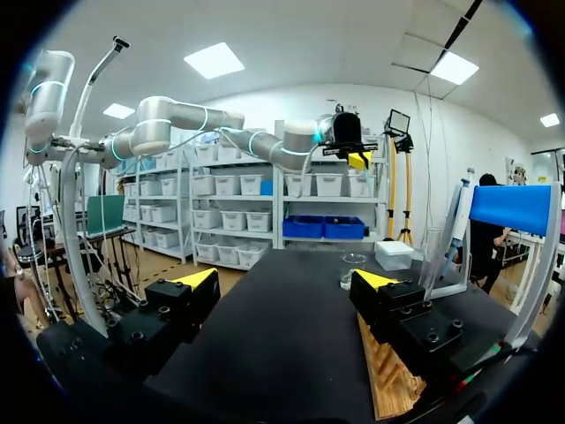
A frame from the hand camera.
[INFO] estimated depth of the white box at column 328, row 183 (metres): 1.9
